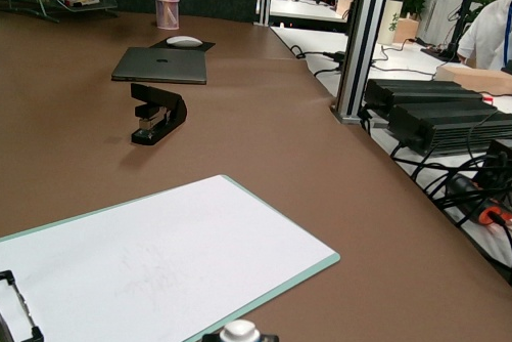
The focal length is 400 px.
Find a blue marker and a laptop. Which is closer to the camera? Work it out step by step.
Blue marker: at (239, 337), depth ≈ 14.8 cm
Laptop: at (141, 63), depth ≈ 97.8 cm
Comparison: 14.8 < 97.8
Closer: blue marker
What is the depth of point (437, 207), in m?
0.564
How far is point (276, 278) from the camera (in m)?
0.389
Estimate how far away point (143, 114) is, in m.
0.603
